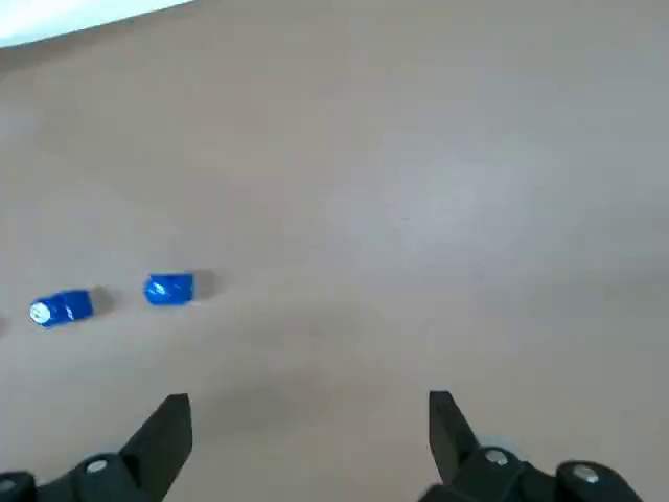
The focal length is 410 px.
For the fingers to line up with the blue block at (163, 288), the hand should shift 161 mm to the left.
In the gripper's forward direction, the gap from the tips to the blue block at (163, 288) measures 239 mm.
